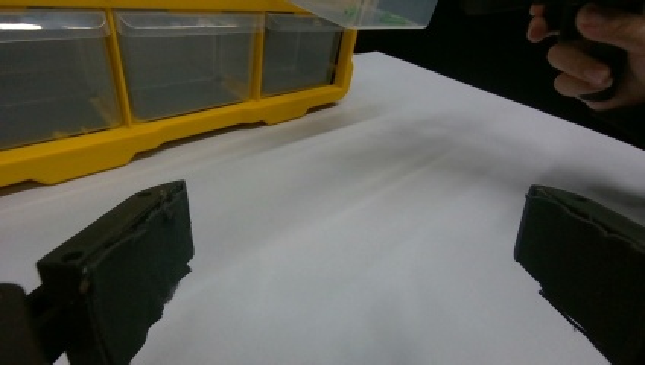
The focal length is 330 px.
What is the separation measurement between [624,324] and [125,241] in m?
0.10

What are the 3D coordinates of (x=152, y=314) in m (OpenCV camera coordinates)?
(-0.039, 0.030, 0.076)

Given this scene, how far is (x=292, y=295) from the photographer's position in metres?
0.18

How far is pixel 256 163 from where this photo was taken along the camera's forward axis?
0.935ft

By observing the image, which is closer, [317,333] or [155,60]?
[317,333]

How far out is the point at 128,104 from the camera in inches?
9.63

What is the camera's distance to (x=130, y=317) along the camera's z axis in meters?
0.07

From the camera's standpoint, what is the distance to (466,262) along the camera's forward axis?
0.757 ft

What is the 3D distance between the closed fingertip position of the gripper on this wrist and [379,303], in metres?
0.10

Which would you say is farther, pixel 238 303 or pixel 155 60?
pixel 155 60

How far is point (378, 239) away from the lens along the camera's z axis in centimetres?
23.5

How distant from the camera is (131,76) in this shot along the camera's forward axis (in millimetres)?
236

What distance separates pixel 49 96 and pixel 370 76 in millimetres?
429

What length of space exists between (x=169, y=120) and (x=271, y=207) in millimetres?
115

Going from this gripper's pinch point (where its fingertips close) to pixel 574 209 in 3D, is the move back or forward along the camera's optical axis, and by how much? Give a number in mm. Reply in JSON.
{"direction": "back", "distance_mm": 44}

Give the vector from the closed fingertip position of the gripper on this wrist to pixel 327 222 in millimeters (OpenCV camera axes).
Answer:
(-6, 21, 126)

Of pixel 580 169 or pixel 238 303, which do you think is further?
pixel 580 169

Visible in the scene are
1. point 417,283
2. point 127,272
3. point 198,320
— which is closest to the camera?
point 127,272

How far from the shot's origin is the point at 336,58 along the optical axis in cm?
38.9

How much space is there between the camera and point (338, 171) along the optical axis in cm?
29.8

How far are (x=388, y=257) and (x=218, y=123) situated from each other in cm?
19.1

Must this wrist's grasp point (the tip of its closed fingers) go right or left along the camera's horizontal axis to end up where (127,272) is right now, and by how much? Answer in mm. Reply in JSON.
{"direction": "left", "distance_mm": 49}

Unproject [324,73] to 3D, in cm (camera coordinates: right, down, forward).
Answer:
(0.3, -12.8, 38.8)

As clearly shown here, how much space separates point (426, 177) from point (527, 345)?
163 millimetres

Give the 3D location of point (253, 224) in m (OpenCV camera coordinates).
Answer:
(-0.047, 0.028, 0.226)

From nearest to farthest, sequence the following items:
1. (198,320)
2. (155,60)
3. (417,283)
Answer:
(198,320) < (417,283) < (155,60)

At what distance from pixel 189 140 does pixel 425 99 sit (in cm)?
35.1
